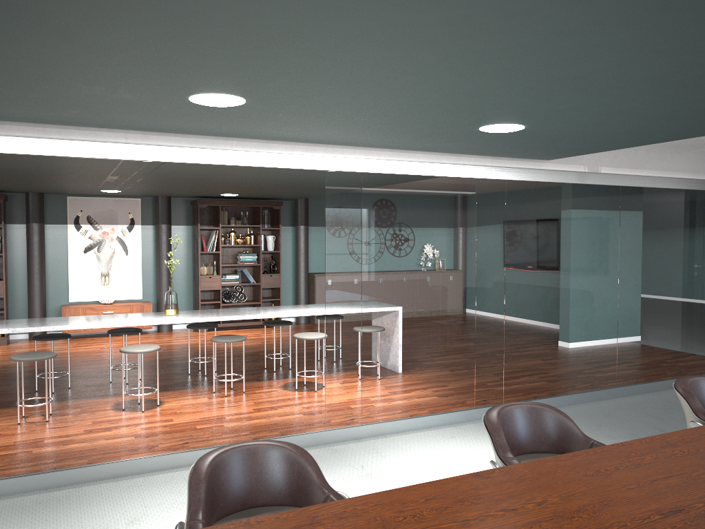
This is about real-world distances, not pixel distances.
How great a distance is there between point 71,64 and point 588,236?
432 cm

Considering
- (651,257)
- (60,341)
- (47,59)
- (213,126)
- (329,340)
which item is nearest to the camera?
(47,59)

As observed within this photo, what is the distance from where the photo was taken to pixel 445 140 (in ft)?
12.5

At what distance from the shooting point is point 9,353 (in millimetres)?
7462

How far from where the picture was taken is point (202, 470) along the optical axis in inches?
71.4

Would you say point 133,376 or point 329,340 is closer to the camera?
point 329,340

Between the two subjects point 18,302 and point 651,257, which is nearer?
point 651,257

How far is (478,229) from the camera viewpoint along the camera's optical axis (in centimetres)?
471

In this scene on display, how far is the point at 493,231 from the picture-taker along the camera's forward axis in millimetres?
4774

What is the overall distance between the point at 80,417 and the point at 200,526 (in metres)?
3.66

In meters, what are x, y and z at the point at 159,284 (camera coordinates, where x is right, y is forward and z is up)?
(-2.89, 9.14, -0.29)

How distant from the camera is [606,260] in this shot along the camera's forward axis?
532 cm

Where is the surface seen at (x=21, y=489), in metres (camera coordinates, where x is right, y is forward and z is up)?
(-1.84, 3.40, -1.25)

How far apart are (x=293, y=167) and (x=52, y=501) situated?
7.83 ft

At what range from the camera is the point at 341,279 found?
4228mm

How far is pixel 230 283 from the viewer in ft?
30.8

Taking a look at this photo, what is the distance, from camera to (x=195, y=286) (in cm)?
936

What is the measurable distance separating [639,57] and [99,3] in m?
1.69

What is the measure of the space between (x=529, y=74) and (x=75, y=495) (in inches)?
124

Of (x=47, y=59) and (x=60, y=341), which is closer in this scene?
(x=47, y=59)

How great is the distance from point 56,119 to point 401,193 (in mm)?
2273

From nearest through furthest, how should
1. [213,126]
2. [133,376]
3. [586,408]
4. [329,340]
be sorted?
[213,126] < [329,340] < [586,408] < [133,376]

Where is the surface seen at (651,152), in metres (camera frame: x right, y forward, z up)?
(2.64, 5.38, 0.99)
